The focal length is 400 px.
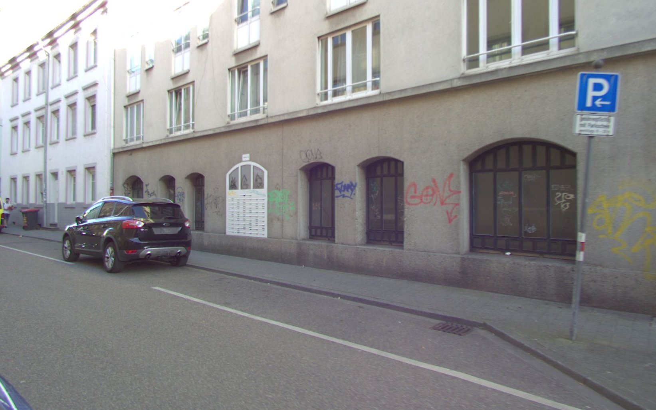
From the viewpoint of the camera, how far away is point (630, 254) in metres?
5.53

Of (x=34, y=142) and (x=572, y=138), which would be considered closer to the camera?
(x=572, y=138)

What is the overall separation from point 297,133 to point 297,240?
2488mm

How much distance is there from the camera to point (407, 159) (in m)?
7.63

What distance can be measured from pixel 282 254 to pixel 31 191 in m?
20.1

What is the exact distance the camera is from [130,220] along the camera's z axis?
28.2 ft

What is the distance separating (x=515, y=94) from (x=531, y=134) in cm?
69

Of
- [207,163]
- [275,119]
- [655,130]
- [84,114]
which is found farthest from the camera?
[84,114]

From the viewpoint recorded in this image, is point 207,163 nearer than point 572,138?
No

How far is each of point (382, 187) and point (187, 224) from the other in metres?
4.76

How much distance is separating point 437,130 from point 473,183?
3.77 feet

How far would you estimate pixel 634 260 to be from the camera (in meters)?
5.49

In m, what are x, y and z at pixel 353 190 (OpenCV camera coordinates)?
(0.54, -0.30, 8.44)

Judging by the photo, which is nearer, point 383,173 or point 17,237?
point 383,173

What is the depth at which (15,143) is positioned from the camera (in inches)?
963

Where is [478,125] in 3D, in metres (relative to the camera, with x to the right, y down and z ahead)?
(2.56, -1.32, 6.79)

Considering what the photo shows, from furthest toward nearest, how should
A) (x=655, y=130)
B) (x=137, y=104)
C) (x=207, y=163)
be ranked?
1. (x=137, y=104)
2. (x=207, y=163)
3. (x=655, y=130)

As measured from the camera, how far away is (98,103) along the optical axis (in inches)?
667

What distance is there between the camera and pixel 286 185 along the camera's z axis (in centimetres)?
972

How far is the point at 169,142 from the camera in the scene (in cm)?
1305

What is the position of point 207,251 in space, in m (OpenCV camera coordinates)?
(-3.55, 1.32, 11.75)

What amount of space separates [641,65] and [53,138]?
2416 centimetres

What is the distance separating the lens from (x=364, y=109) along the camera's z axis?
830 centimetres
